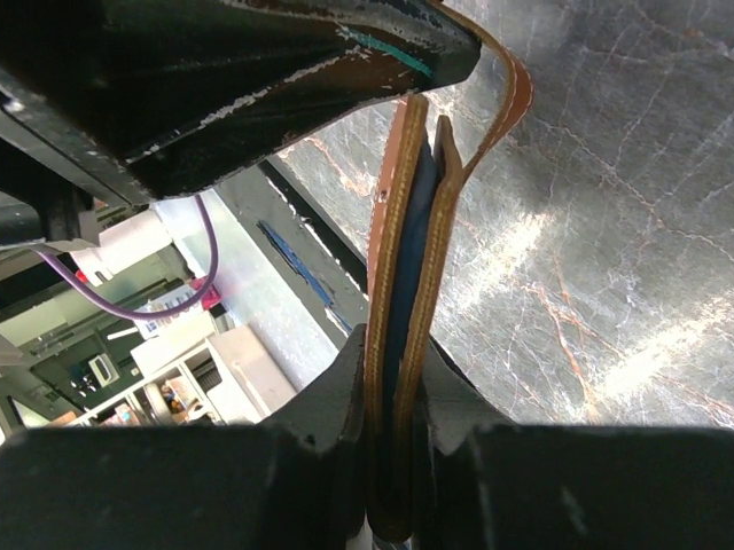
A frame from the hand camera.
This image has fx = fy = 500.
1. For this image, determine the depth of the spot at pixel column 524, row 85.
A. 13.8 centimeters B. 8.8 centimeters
A. 13.8 centimeters
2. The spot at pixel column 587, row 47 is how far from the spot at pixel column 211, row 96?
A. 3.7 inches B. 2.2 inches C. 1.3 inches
A. 3.7 inches
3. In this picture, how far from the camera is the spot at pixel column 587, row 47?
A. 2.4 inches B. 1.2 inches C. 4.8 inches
C. 4.8 inches
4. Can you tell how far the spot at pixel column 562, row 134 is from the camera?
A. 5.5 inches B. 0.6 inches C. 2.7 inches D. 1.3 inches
A. 5.5 inches
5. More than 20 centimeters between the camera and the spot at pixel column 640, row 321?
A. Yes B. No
B. No
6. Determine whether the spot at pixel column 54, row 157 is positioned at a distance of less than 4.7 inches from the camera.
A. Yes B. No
A. Yes
